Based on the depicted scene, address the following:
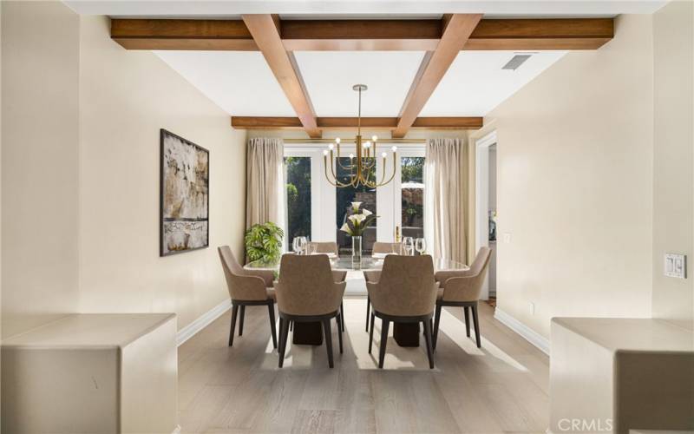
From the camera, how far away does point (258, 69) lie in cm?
361

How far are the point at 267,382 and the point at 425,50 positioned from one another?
2681mm

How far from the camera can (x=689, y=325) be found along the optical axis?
1866 millimetres

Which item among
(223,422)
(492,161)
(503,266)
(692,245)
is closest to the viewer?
(692,245)

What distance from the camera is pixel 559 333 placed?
195cm

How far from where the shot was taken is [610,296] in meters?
2.67

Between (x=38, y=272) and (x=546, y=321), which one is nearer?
(x=38, y=272)

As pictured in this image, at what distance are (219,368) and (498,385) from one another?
6.92 ft

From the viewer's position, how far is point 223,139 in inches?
197

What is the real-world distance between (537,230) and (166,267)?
3446mm

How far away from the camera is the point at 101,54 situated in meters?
2.54

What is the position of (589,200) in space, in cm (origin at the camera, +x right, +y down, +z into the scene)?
(180, -13, 290)

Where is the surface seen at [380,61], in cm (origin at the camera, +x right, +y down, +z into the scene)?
(29, -134, 336)

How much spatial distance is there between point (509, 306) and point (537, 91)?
2.29 m

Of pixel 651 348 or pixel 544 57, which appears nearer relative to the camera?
pixel 651 348

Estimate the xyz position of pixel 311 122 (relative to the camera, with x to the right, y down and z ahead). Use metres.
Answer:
(-0.45, -1.21, 5.02)

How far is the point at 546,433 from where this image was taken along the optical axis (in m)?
2.10

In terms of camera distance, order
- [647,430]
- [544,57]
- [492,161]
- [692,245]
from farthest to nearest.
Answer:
[492,161] > [544,57] > [692,245] > [647,430]

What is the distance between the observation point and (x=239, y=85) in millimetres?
4043

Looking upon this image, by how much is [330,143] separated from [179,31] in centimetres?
347

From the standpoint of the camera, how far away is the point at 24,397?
1.58m

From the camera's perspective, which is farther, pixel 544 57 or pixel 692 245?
pixel 544 57

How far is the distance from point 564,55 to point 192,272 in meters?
3.99
